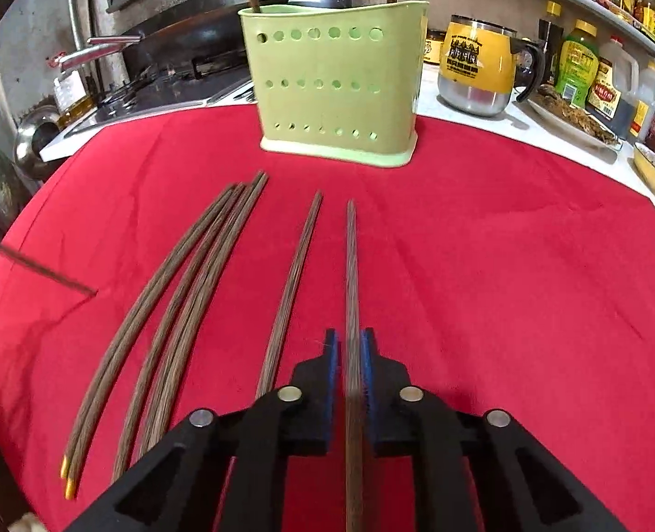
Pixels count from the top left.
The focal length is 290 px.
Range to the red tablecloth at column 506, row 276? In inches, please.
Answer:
5.8 in
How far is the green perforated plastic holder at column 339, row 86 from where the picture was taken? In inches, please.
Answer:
7.1 in
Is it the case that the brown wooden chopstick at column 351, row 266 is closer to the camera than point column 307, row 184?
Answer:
yes
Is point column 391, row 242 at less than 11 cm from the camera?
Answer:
no
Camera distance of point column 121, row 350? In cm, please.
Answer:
13.0 cm
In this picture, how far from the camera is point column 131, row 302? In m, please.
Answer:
0.154 m
